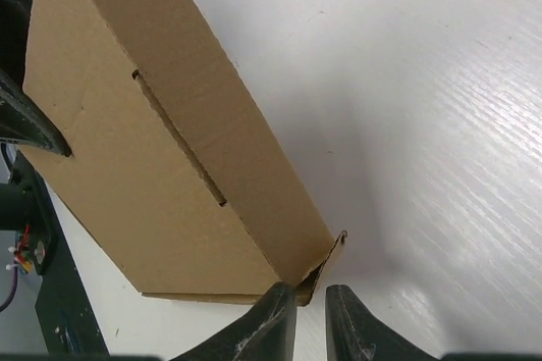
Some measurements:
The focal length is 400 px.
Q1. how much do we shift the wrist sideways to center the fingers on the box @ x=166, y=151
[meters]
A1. Probably 0.052 m to the left.

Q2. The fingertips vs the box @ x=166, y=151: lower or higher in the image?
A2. In the image, the fingertips appear lower than the box @ x=166, y=151.

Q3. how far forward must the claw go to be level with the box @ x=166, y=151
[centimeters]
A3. I'd say 3.5 cm.

